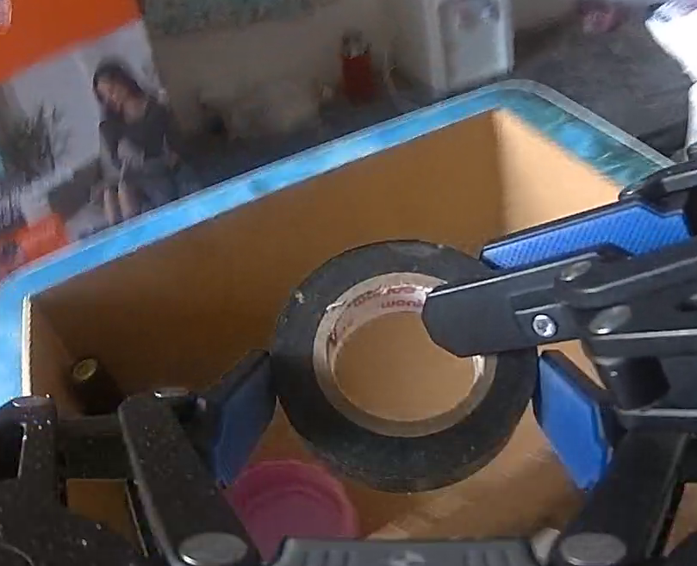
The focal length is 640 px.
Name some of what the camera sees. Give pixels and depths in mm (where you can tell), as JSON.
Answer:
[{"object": "pink lid", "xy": [292, 500], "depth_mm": 330}, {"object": "open cardboard box", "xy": [193, 254], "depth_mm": 368}, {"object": "black tape roll", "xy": [400, 366]}]

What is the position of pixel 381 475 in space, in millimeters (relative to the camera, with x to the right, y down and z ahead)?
(7, 44, 143)

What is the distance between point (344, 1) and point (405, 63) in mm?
250

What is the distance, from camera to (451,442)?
0.466ft

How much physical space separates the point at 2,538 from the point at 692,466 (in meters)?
0.091

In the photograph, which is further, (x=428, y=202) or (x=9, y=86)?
(x=9, y=86)

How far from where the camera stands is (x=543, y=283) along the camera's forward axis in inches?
4.45

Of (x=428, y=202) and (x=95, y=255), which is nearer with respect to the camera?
(x=428, y=202)

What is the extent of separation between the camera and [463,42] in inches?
63.56

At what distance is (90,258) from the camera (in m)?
0.565

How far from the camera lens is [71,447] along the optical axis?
0.304 feet

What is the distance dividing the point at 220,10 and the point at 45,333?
57.29 inches

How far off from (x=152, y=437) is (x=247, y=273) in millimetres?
300

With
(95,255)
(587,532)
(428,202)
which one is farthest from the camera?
(95,255)

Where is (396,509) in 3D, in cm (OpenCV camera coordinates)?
(2.4, 12.1, 32.7)

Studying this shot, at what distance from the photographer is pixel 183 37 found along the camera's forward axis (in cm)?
158.7

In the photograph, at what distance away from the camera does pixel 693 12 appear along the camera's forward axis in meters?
0.584

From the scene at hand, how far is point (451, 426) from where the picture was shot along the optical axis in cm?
14.3
